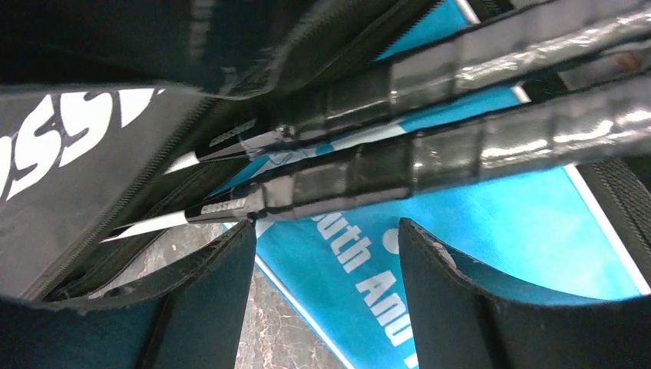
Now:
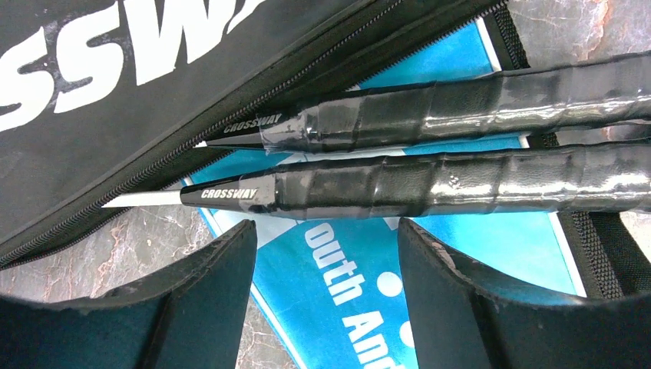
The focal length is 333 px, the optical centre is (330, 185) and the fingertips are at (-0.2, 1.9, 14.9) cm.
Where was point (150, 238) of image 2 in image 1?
[174, 243]
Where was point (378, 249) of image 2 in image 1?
[378, 208]
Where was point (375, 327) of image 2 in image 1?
[388, 287]
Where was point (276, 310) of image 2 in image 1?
[294, 291]
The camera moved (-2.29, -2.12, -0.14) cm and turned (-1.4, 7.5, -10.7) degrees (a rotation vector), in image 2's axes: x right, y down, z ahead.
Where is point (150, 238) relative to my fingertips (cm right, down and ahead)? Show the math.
Match in image 1: (174, 243)
Lens distortion: small
With the camera's turn undone = (174, 243) rotated by (1.4, -7.5, 10.7) degrees = (110, 202)
Disparity in x = 110 - 150 = -40 px
Pixels from centre = 110 - 330 = -220 px
Depth = (focal length * move right - pixels from centre * move ahead) / disparity = (333 * (-2.29) - (-220) * (-0.14)) / (-40) = (-762.57 - 30.8) / (-40) = -793.37 / (-40) = 19.8 cm
Right of the camera = (x - centre x) * depth / focal length = (150 - 330) * 19.8 / 333 = -10.7 cm
Down from the camera = (y - centre y) * depth / focal length = (238 - 185) * 19.8 / 333 = 3.2 cm
From the fingertips = (right, down, depth) - fingertips = (-10.7, 3.2, 19.8) - (-0.2, 1.9, 14.9) = (-10.5, 1.3, 4.9) cm
Would closing now pinch that exact spot? no
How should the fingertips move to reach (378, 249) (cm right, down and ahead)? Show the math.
Match in image 1: (378, 208)
Lens distortion: small
With the camera's turn undone = (378, 208) rotated by (1.4, -7.5, 10.7) degrees = (330, 204)
Disparity in x = 330 - 378 = -48 px
Pixels from centre = 330 - 330 = 0 px
Depth = (focal length * move right - pixels from centre * move ahead) / disparity = (333 * (-2.29) - 0 * (-0.14)) / (-48) = (-762.57 - 0) / (-48) = -762.57 / (-48) = 15.9 cm
Right of the camera = (x - centre x) * depth / focal length = (378 - 330) * 15.9 / 333 = 2.3 cm
Down from the camera = (y - centre y) * depth / focal length = (249 - 185) * 15.9 / 333 = 3.1 cm
From the fingertips = (right, down, depth) - fingertips = (2.3, 3.1, 15.9) - (-0.2, 1.9, 14.9) = (2.5, 1.2, 1.0) cm
Would closing now pinch that exact spot? maybe
